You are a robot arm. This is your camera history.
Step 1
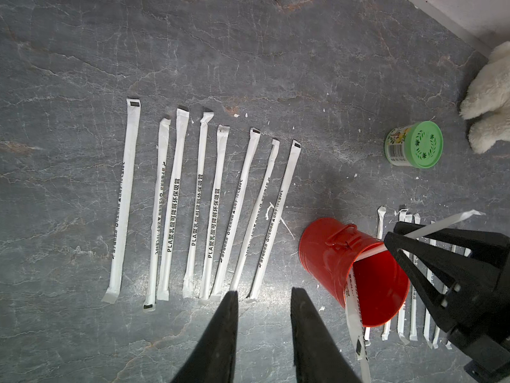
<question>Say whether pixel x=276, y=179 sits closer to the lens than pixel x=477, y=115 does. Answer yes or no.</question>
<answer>Yes.</answer>
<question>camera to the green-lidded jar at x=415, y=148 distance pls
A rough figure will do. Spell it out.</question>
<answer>Thirty-one centimetres.</answer>
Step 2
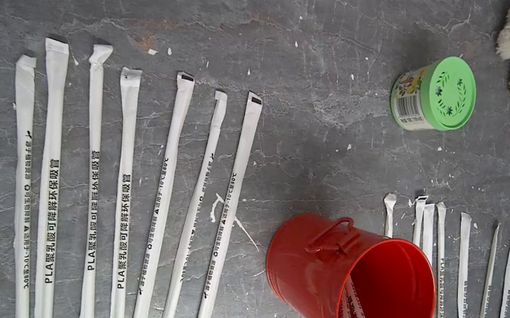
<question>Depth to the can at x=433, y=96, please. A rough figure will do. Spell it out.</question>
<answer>Thirty-three centimetres.</answer>
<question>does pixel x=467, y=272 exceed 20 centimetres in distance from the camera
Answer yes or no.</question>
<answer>Yes.</answer>
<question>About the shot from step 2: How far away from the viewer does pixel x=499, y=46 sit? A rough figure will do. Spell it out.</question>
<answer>Forty-four centimetres.</answer>
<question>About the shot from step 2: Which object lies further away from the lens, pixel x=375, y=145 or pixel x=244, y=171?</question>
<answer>Pixel x=375, y=145.</answer>
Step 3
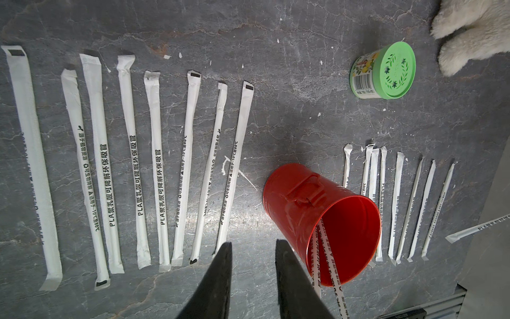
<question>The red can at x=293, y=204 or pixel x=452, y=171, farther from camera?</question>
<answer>Pixel x=452, y=171.</answer>
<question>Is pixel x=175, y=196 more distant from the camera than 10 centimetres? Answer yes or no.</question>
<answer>Yes.</answer>
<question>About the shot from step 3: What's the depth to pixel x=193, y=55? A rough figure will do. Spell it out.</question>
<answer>Twenty-one centimetres.</answer>
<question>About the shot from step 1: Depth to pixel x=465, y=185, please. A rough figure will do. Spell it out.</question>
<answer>Forty-two centimetres.</answer>
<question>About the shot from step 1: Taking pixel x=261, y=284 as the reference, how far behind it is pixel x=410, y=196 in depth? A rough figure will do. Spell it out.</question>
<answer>Five centimetres.</answer>
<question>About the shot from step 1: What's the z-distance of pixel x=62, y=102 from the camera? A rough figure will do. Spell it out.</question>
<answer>Twenty-five centimetres.</answer>
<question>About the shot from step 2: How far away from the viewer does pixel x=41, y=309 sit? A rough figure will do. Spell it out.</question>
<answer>Twenty-three centimetres.</answer>
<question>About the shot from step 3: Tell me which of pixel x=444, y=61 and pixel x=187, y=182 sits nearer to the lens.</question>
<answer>Pixel x=187, y=182.</answer>
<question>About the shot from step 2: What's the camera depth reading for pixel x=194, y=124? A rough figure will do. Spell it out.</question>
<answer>Twenty-nine centimetres.</answer>
